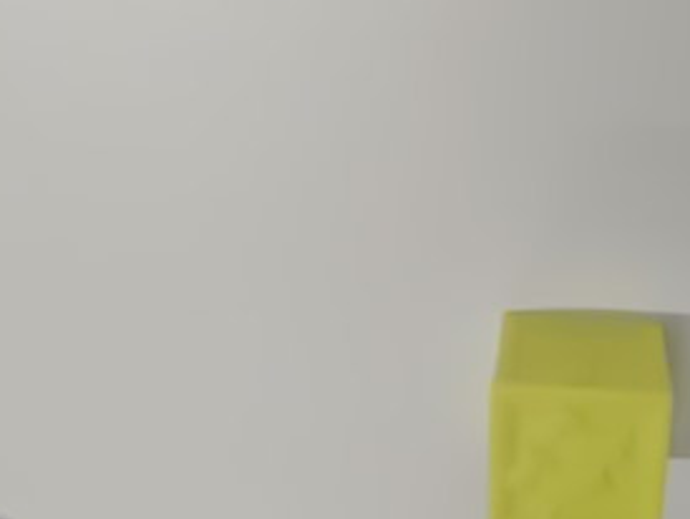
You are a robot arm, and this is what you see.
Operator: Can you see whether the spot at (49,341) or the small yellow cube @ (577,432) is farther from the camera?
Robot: spot at (49,341)
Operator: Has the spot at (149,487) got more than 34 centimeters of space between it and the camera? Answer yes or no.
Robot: Yes
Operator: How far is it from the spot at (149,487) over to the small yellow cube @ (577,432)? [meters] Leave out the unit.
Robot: 0.170
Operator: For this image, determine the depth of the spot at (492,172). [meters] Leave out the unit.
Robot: 0.411
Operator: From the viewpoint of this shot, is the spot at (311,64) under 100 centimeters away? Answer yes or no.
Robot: Yes
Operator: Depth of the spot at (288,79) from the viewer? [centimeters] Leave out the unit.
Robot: 41.2
